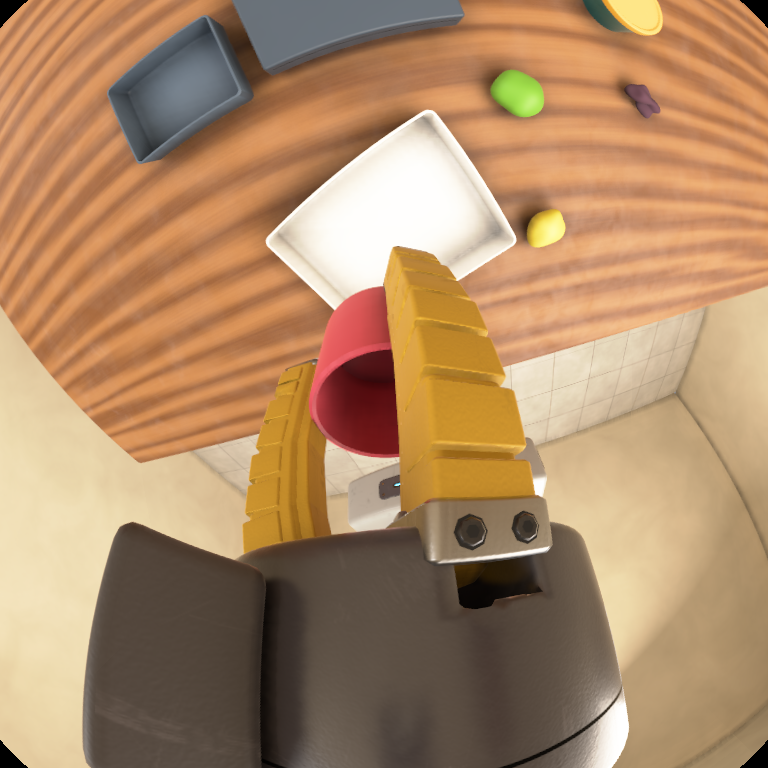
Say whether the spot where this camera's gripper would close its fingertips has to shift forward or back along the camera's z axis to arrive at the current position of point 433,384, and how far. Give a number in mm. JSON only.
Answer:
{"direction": "back", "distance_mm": 91}

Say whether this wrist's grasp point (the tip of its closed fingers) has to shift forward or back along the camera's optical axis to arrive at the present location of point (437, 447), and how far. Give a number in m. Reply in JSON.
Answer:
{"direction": "back", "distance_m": 0.095}

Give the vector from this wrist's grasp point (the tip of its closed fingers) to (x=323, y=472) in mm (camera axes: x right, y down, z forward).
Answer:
(-23, 45, -30)

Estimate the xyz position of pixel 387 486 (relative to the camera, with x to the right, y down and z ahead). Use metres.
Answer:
(0.005, 0.149, 0.443)

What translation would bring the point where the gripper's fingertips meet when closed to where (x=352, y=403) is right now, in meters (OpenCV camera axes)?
(-0.016, 0.022, 0.006)

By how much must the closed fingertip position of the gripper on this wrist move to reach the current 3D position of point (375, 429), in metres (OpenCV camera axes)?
(-0.005, 0.034, 0.001)

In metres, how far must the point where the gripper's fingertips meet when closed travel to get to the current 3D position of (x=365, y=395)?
0.03

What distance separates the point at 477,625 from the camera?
0.093 ft

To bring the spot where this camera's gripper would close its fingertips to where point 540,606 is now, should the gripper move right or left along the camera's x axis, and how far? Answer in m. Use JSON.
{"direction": "right", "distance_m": 0.020}

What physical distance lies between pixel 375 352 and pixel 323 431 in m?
0.05

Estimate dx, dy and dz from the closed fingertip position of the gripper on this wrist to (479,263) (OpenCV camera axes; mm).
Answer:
(97, -111, 158)

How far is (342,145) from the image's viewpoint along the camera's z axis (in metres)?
0.25

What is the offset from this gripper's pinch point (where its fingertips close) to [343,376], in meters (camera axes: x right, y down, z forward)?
(-0.021, 0.009, 0.012)

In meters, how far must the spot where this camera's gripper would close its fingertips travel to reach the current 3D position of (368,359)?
0.02

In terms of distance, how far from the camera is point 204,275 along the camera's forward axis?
326 mm

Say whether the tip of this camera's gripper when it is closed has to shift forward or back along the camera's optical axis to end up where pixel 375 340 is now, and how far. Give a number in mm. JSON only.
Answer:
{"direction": "back", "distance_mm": 44}

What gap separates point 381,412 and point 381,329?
2.28 inches

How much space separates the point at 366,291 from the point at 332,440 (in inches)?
2.47

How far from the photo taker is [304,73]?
189 mm

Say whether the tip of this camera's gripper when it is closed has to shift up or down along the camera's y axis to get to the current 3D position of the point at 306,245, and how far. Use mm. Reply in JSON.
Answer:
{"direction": "up", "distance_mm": 138}
